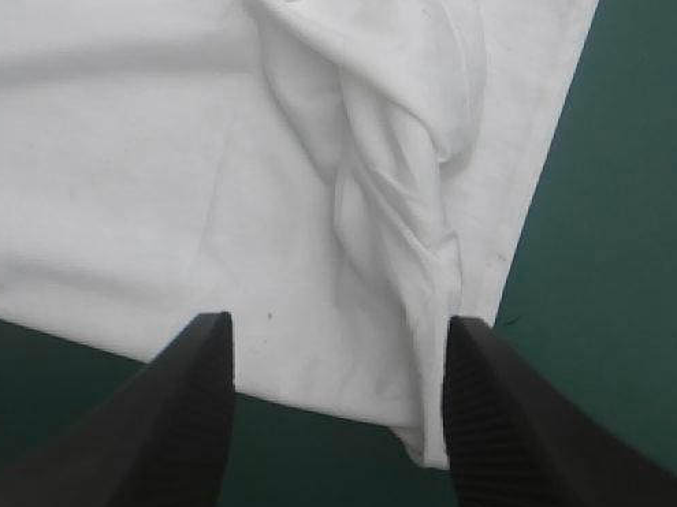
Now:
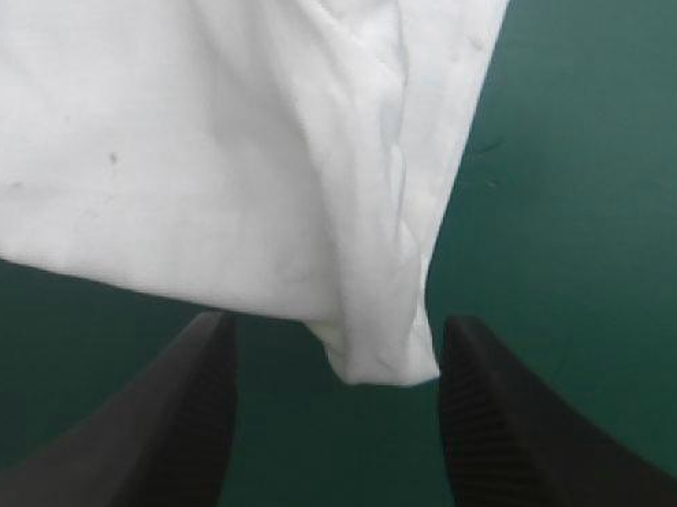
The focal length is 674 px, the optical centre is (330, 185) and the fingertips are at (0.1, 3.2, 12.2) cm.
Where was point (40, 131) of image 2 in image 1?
[231, 294]
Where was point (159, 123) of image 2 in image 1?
[305, 293]
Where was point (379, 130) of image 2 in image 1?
[448, 309]
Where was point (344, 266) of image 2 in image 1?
[425, 389]
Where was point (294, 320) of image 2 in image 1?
[386, 426]
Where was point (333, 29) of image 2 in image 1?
[424, 253]
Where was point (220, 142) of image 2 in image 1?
[340, 308]
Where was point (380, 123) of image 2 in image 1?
[448, 304]
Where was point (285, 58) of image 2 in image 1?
[394, 266]
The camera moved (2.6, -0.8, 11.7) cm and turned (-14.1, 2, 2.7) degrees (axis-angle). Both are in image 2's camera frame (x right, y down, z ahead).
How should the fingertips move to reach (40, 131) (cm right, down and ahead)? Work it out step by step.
Match in image 1: (231, 294)
Lens distortion: small
With the camera's turn undone = (231, 294) rotated by (14.1, -2, -2.7) degrees = (209, 132)
Disparity in x = 209 - 40 = 169 px
Pixels from centre = 209 - 330 = -121 px
Depth = (focal length × move right - pixels from centre × move ahead) / disparity = (674 × 2.6 - (-121) × 11.7) / 169 = (1752.4 - (-1415.7)) / 169 = 3168.1 / 169 = 18.7 cm
Right of the camera = (x - centre x) × depth / focal length = (40 - 330) × 18.7 / 674 = -8.0 cm
Down from the camera = (y - centre y) × depth / focal length = (131 - 185) × 18.7 / 674 = -1.5 cm
From the fingertips = (right, down, depth) - fingertips = (-8.0, -1.5, 18.7) - (0.1, 3.2, 12.2) = (-8.1, -4.7, 6.5) cm
Between the fingers? no
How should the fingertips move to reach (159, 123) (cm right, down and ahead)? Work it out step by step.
Match in image 1: (305, 293)
Lens distortion: small
With the camera's turn undone = (305, 293) rotated by (14.1, -2, -2.7) degrees = (283, 128)
Disparity in x = 283 - 159 = 124 px
Pixels from centre = 283 - 330 = -47 px
Depth = (focal length × move right - pixels from centre × move ahead) / disparity = (674 × 2.6 - (-47) × 11.7) / 124 = (1752.4 - (-549.9)) / 124 = 2302.3 / 124 = 18.6 cm
Right of the camera = (x - centre x) × depth / focal length = (159 - 330) × 18.6 / 674 = -4.7 cm
Down from the camera = (y - centre y) × depth / focal length = (123 - 185) × 18.6 / 674 = -1.7 cm
From the fingertips = (right, down, depth) - fingertips = (-4.7, -1.7, 18.6) - (0.1, 3.2, 12.2) = (-4.8, -4.9, 6.4) cm
Between the fingers? no
